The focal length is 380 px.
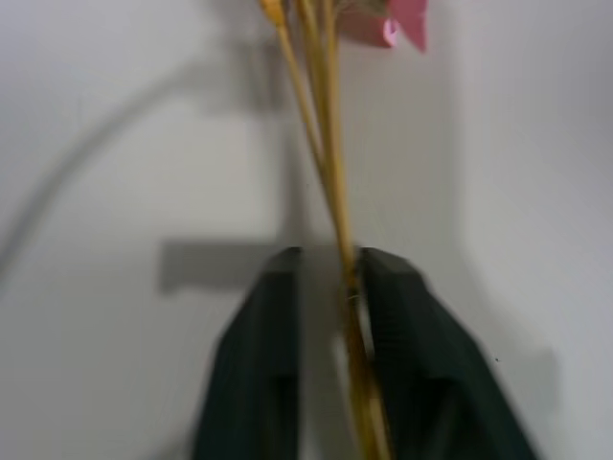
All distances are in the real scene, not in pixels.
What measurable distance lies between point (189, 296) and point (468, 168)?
8.5cm

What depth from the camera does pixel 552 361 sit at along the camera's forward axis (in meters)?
0.099

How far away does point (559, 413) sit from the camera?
9.7 cm

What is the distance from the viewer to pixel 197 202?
0.339 ft

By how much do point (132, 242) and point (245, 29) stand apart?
68 millimetres

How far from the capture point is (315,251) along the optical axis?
10.1 centimetres

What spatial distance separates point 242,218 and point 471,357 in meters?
0.064

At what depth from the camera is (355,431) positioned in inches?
3.46

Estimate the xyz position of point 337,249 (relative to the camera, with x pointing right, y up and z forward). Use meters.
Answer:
(0.008, -0.005, 0.100)

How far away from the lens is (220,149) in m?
0.105

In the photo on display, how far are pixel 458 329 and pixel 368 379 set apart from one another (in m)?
0.026

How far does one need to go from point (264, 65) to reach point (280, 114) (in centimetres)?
1.5

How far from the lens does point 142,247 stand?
0.102 m

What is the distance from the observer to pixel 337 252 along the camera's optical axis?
10.0 centimetres

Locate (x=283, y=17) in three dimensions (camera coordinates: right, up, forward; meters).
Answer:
(-0.006, 0.058, 0.102)

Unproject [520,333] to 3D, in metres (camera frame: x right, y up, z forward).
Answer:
(0.057, -0.027, 0.100)

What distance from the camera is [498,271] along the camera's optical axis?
0.103 m
